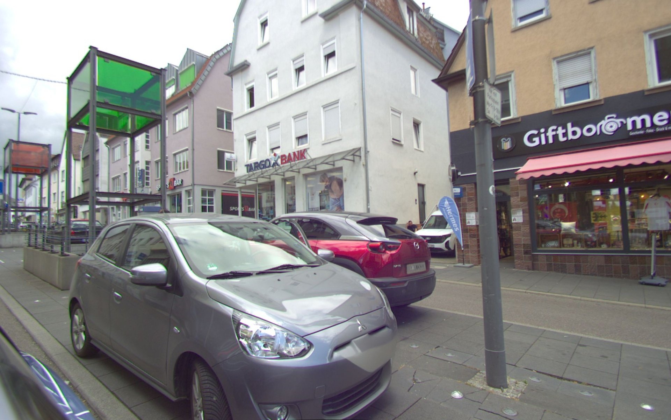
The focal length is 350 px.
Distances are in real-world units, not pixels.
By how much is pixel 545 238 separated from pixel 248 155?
1525cm

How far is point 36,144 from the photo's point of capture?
19.5m

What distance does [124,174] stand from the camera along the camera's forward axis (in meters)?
33.0

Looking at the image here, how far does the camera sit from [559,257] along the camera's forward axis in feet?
32.7

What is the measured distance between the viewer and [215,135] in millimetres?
25402

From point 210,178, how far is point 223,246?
2227 cm

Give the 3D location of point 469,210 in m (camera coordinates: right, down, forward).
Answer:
(4.64, 0.04, 11.60)

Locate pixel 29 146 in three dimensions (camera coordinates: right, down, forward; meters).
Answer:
(-16.68, -3.36, 19.34)

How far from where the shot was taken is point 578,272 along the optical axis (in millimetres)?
9678

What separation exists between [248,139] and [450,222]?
12790 millimetres

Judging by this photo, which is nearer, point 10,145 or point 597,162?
point 597,162

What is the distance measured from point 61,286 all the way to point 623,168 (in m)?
13.4

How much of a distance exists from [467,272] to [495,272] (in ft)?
3.40

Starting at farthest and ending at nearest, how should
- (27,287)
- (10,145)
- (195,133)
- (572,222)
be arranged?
(195,133)
(10,145)
(572,222)
(27,287)

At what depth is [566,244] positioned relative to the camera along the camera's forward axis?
10.2 m

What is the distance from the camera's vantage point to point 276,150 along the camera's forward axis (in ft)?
60.9

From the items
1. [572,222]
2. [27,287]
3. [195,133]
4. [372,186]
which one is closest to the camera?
[27,287]

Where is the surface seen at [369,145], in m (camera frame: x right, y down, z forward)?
(1.72, -2.64, 15.07)

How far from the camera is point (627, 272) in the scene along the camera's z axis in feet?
29.4

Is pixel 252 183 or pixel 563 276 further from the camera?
pixel 252 183

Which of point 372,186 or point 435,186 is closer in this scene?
point 372,186

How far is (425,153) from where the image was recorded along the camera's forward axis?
19.1 meters

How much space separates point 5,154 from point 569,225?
91.9 feet
